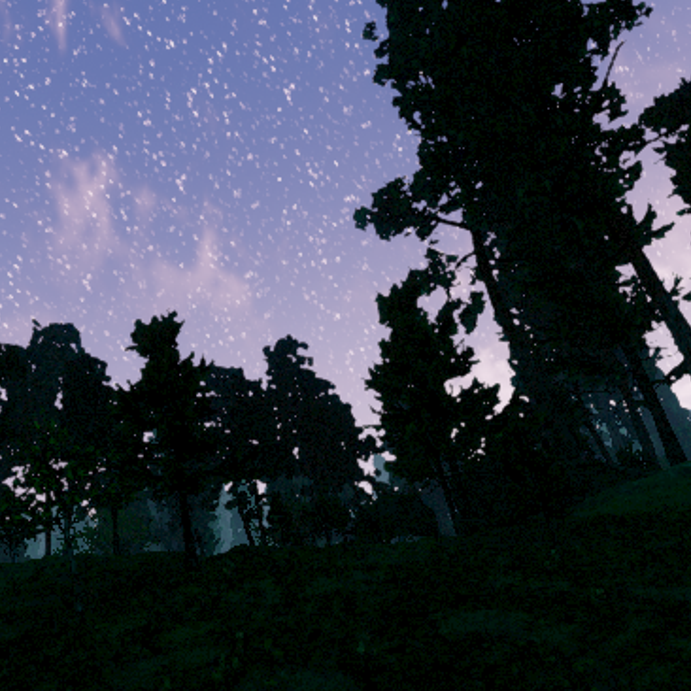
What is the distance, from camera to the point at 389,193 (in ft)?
224

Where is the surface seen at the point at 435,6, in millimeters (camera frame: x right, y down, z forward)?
(9127, -35948, 70129)

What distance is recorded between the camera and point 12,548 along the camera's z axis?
4814 cm

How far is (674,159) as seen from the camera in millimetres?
68766

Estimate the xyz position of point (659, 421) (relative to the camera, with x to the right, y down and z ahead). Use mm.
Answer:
(28976, 7465, 58610)

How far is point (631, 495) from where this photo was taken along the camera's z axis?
3875 cm

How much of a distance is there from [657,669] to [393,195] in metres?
57.2

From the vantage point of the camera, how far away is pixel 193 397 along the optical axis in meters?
30.1

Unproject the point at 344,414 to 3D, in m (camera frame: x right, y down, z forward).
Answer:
(-0.43, 8.40, 71.11)

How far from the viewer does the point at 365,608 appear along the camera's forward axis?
1686 cm

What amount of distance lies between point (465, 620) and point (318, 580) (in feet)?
21.4

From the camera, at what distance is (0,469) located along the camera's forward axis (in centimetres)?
6785

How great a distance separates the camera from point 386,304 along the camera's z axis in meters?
39.9

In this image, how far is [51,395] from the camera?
7545cm
